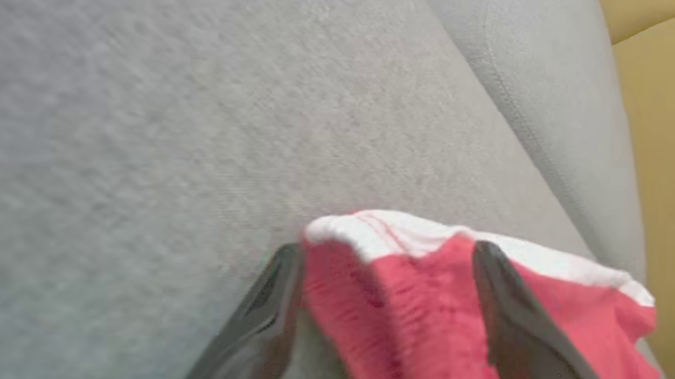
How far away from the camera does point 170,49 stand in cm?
11.6

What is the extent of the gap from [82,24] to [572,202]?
55.7 centimetres

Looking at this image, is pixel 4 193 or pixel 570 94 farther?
pixel 570 94

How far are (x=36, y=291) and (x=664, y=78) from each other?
140.3cm

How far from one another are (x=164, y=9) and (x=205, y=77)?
2.0 cm

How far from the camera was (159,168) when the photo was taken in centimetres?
10.3

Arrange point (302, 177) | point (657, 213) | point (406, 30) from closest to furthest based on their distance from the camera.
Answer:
point (302, 177), point (406, 30), point (657, 213)

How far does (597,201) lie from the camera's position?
1.783 feet

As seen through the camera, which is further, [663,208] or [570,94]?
[663,208]

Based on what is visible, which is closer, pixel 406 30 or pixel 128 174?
pixel 128 174

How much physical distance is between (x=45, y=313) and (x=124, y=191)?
0.093 feet

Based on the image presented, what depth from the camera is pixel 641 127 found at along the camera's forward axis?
39.37 inches

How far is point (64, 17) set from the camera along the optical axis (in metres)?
0.10

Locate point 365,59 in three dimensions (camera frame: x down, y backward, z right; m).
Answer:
(-0.052, -0.177, 0.012)

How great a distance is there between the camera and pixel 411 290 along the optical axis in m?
0.10

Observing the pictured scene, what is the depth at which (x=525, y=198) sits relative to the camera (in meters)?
0.26

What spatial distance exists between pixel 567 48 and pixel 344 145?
60.5 centimetres

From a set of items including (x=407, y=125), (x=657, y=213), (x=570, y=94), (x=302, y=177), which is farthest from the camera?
(x=657, y=213)

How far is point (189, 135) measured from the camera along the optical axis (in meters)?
0.11

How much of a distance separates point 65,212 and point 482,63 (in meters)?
0.45

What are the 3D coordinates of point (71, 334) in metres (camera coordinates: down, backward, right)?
(0.027, -0.081, -0.049)

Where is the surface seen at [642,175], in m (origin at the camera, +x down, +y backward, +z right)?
(-0.033, -0.889, 0.683)

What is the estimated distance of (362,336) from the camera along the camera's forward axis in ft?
0.36
